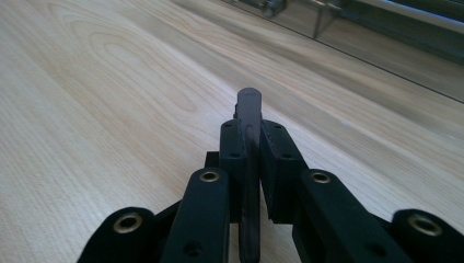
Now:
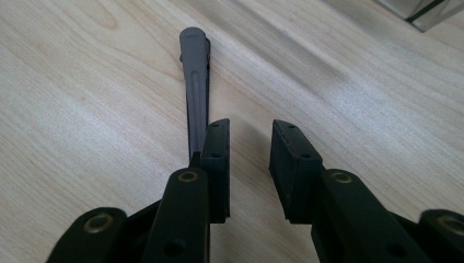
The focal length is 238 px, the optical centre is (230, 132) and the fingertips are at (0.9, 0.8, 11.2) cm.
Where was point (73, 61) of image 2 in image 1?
[152, 134]
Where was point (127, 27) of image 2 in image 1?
[204, 112]
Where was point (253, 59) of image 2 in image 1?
[318, 142]
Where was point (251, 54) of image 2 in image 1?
[316, 137]
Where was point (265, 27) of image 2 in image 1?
[325, 117]
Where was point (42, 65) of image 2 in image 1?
[124, 136]
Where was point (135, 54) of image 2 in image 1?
[208, 131]
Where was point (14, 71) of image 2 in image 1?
[98, 139]
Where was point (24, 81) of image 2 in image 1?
[104, 148]
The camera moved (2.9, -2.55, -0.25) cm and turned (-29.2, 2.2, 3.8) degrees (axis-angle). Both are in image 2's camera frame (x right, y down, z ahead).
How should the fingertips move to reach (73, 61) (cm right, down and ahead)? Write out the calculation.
Same point in image 1: (152, 134)
Lens distortion: small
With the camera's turn undone = (152, 134) rotated by (29.2, -2.2, -3.8) degrees = (126, 8)
Shift in x = 126 - 73 = 53 px
Pixels from centre = 126 - 230 = -104 px
Depth = (focal length * move right - pixels from centre * move ahead) / shift = (238 * 2.9 - (-104) * (-0.25)) / 53 = (690.2 - 26) / 53 = 664.2 / 53 = 12.5 cm
Right of the camera = (x - centre x) * depth / focal length = (73 - 230) * 12.5 / 238 = -8.2 cm
Down from the camera = (y - centre y) * depth / focal length = (61 - 132) * 12.5 / 238 = -3.7 cm
Offset = (right, down, depth) - fingertips = (-8.2, -3.7, 12.5) - (0.9, 0.8, 11.2) = (-9.1, -4.5, 1.3) cm
Is that point where the fingertips would close? no
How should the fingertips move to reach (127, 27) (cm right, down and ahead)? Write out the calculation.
Same point in image 1: (204, 112)
Lens distortion: small
With the camera's turn undone = (204, 112) rotated by (29.2, -2.2, -3.8) degrees = (182, -26)
Shift in x = 182 - 127 = 55 px
Pixels from centre = 182 - 230 = -48 px
Depth = (focal length * move right - pixels from centre * move ahead) / shift = (238 * 2.9 - (-48) * (-0.25)) / 55 = (690.2 - 12) / 55 = 678.2 / 55 = 12.3 cm
Right of the camera = (x - centre x) * depth / focal length = (127 - 230) * 12.3 / 238 = -5.3 cm
Down from the camera = (y - centre y) * depth / focal length = (27 - 132) * 12.3 / 238 = -5.4 cm
Offset = (right, down, depth) - fingertips = (-5.3, -5.4, 12.3) - (0.9, 0.8, 11.2) = (-6.2, -6.2, 1.1) cm
Is that point where the fingertips would close? no
